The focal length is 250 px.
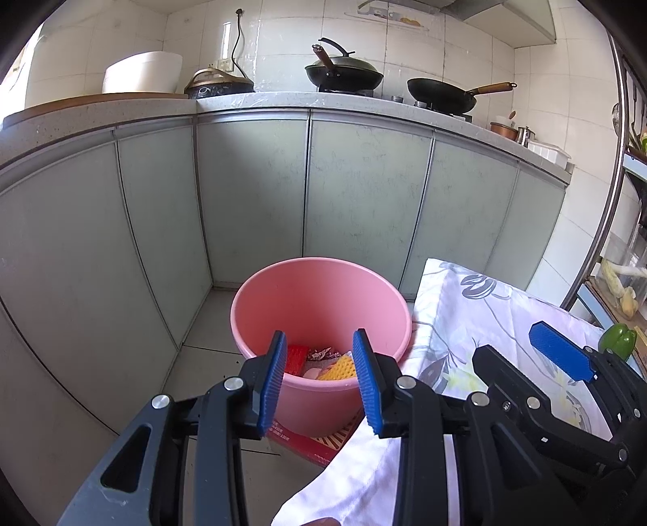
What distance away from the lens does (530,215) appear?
77.1 centimetres

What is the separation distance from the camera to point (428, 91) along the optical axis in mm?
722

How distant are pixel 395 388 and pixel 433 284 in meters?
0.336

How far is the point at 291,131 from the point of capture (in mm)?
659

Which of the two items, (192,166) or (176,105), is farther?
(192,166)

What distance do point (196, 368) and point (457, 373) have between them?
0.754 meters

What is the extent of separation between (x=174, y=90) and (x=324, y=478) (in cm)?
111.5

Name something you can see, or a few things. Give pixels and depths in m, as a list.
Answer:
- red wrapper (296,358): 0.427 m
- yellow dotted packet (343,367): 0.334 m

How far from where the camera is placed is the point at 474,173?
704 millimetres

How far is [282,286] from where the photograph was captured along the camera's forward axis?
382mm

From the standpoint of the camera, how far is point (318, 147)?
691 mm

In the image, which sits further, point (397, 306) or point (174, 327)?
point (174, 327)

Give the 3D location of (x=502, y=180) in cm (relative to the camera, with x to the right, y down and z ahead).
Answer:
(67.6, -35.3, 70.5)

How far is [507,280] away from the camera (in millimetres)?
970

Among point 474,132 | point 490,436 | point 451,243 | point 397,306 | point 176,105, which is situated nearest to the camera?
point 490,436

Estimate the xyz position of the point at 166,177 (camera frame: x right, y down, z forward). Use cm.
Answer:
(-42.7, -26.8, 55.3)

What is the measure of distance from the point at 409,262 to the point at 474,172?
1.405ft

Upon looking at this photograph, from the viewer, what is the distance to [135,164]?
407 mm
